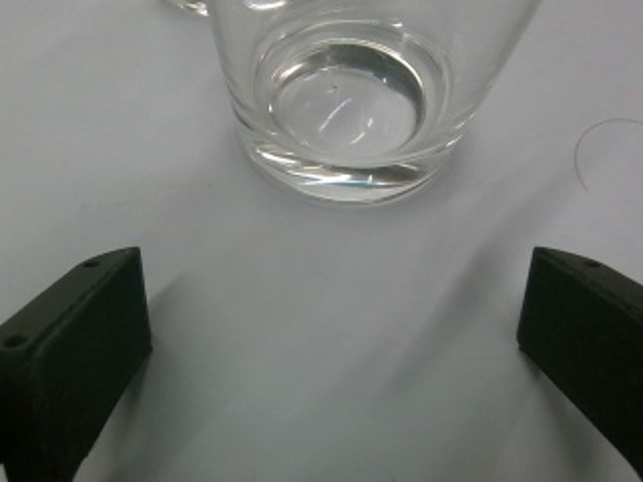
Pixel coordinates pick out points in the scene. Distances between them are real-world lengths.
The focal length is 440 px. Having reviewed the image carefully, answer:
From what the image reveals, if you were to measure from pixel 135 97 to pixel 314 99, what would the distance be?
0.054 meters

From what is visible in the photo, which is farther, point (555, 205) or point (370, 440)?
point (555, 205)

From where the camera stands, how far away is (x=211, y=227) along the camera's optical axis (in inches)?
4.26

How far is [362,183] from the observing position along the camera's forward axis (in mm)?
112

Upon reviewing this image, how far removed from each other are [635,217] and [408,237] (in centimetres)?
6.0

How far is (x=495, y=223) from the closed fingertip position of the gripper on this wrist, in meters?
0.043

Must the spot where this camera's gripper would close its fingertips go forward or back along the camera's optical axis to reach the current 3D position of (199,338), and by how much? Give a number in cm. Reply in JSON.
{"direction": "back", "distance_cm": 1.8}

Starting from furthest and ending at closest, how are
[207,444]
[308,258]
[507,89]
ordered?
[507,89] > [308,258] > [207,444]

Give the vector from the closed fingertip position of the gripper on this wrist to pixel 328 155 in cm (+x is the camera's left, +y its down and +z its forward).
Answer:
(0.1, -2.9, 0.3)

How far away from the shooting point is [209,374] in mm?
92

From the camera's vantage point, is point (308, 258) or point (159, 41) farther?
point (159, 41)

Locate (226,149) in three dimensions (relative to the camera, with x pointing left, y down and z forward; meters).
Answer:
(0.027, -0.026, 0.120)

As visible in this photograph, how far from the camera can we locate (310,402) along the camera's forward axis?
0.091m

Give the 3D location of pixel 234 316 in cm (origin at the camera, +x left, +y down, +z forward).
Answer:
(2.0, 1.7, 9.8)

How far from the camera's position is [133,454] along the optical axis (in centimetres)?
8.4

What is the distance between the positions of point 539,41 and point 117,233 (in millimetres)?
146

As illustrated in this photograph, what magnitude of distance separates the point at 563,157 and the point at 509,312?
0.169ft

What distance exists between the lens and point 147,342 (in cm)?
9.2

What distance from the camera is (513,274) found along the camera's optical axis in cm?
10.8

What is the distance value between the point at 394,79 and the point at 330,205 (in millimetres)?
46

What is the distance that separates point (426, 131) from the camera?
0.121 meters

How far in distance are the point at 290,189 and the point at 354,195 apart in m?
0.017

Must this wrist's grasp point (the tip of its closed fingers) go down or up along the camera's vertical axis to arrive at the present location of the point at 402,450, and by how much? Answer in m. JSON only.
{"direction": "down", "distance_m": 0.035}

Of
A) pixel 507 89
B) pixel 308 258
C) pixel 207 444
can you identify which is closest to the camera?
pixel 207 444

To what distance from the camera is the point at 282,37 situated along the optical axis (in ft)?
0.467

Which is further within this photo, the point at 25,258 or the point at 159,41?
the point at 159,41

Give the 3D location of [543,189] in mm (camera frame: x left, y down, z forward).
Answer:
(-59, -14, 120)
